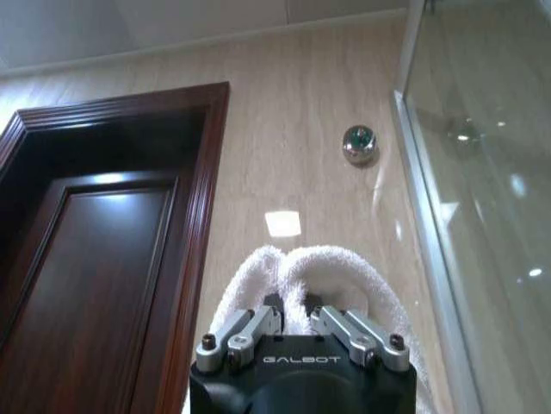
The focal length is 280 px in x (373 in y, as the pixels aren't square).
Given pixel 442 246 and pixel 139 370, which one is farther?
pixel 139 370

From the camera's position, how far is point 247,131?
584 mm

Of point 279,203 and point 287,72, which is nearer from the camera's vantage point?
point 279,203

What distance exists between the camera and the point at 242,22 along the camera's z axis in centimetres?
69.7

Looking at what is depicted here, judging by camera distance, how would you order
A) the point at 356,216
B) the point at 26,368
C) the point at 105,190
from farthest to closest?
1. the point at 105,190
2. the point at 26,368
3. the point at 356,216

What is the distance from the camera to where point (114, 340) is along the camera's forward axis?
544 millimetres

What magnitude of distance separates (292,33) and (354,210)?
0.409 meters

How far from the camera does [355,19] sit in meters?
0.663

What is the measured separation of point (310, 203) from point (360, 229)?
91 millimetres

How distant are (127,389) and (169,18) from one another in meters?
0.635

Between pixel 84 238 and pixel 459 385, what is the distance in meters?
0.749

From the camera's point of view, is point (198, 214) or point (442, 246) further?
point (198, 214)

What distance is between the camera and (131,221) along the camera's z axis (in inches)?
25.32

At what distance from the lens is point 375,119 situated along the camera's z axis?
54.2cm

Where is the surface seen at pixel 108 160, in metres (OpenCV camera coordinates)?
(-0.433, -0.097, 0.694)

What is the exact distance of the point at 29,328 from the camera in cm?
57.8

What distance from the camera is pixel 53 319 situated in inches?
22.78

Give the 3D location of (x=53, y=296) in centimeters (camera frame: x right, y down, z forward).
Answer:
(-49.6, 13.8, 60.0)

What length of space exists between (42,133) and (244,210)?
54.9 centimetres

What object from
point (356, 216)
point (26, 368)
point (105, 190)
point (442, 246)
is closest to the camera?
point (442, 246)

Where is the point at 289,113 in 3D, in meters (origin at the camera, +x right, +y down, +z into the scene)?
(0.019, -0.155, 0.585)

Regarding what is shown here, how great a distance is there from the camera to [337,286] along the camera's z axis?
0.205 metres

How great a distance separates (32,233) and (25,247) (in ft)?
0.093
